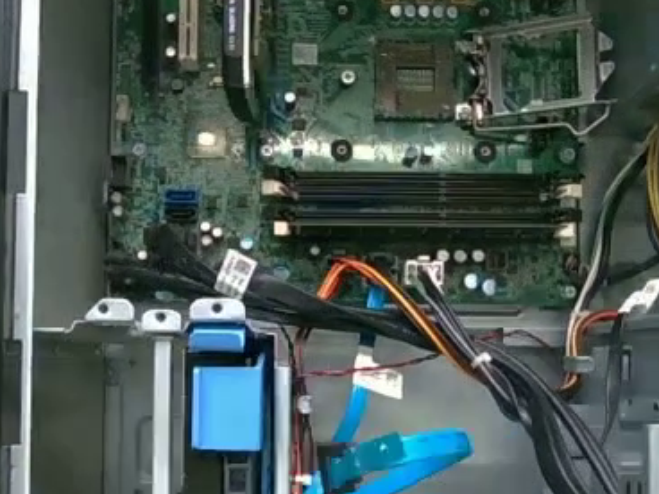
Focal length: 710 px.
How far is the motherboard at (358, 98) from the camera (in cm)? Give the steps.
Actual span ≈ 24.5 cm
Opposite edges: (115, 90), (602, 106)
Span in the image = √((602 − 115)² + (106 − 90)²) = 487 px
Depth = focal length × actual span / span in the image = 710 × 24.5 / 487 = 35.7 cm
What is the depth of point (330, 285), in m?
0.349
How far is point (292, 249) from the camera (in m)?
0.357
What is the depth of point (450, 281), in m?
0.358
